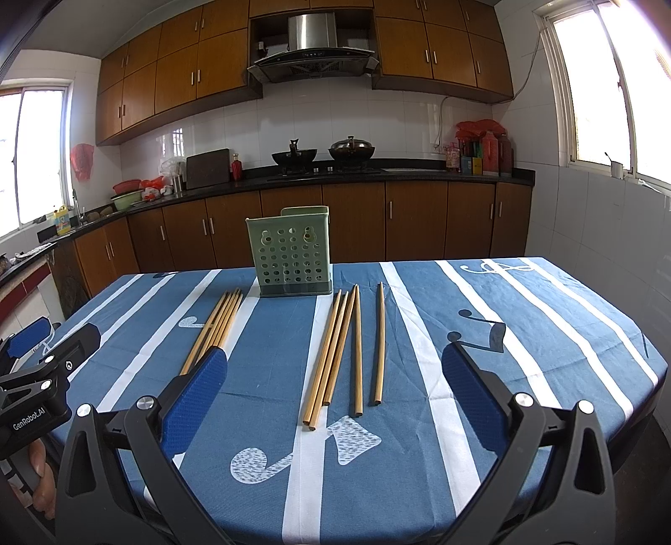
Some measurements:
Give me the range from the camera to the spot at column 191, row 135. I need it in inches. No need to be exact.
about 70 in
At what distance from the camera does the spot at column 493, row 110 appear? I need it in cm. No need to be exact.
about 167 cm
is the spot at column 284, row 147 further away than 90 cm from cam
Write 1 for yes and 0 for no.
1
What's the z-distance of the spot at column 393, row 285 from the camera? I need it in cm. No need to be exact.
about 47 cm
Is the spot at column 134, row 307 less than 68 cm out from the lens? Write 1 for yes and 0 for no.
1
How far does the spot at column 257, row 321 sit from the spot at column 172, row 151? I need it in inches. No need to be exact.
about 91 in
